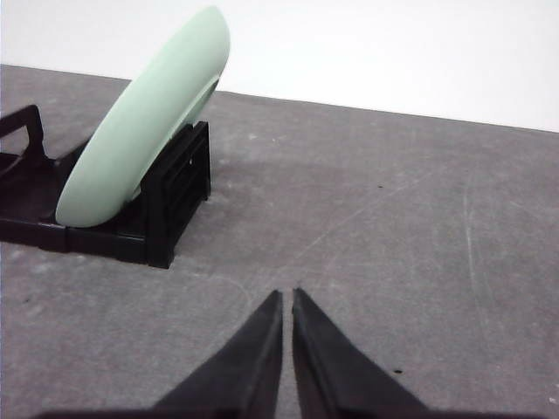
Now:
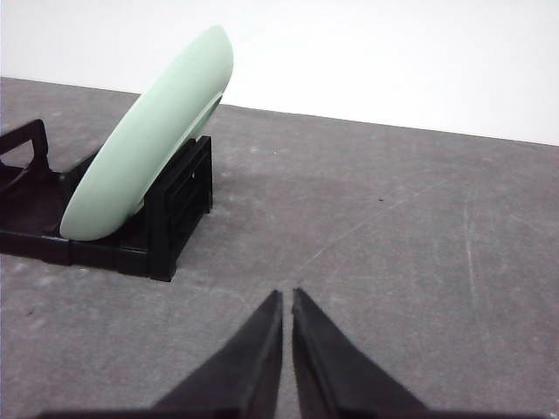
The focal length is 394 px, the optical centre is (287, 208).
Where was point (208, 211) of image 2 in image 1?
[206, 198]
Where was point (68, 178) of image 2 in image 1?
[63, 164]
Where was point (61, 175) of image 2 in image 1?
[56, 162]
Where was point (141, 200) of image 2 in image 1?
[138, 186]
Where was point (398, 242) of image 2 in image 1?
[398, 228]
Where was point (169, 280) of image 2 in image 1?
[167, 267]
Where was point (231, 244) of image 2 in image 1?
[230, 231]
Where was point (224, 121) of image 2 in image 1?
[222, 108]
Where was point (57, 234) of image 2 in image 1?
[53, 221]
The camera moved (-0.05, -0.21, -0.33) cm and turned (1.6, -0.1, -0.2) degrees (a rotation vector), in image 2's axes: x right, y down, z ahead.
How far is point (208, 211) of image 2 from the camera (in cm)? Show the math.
In image 1: (206, 198)
Lens distortion: small
Without the rotation = (206, 198) rotated by (-1.6, 0.1, 0.2) degrees = (207, 209)
Disparity in y = 209 - 211 = -2 px, too small to triangulate
Depth ~ 40.5 cm
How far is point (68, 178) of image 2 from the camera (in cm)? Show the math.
In image 1: (63, 164)
Lens distortion: small
Without the rotation = (63, 164) rotated by (-1.6, 0.1, 0.2) degrees = (65, 174)
Disparity in y = 174 - 178 = -4 px, too small to triangulate
Depth ~ 29.3 cm
